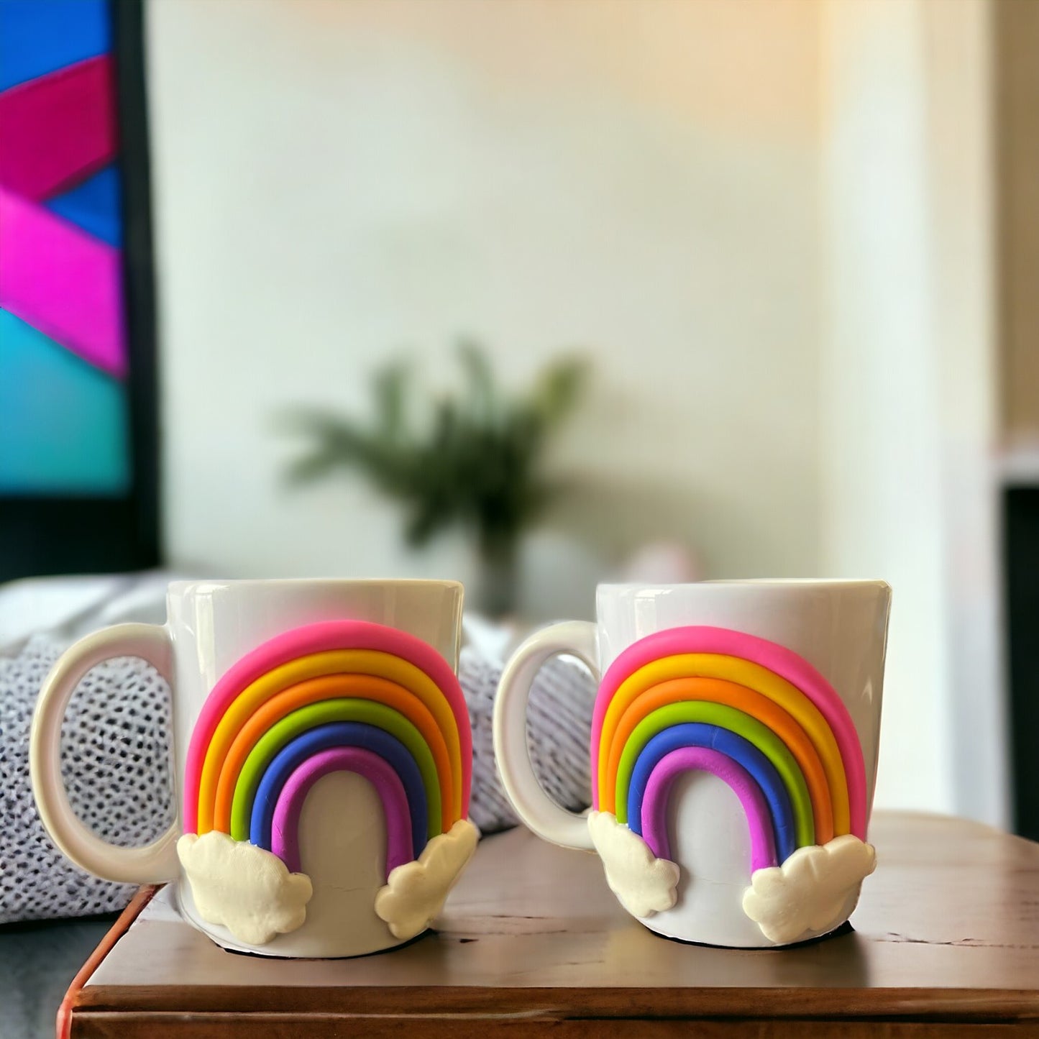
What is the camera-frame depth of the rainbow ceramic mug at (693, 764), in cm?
32.6
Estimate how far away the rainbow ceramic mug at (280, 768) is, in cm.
32.5
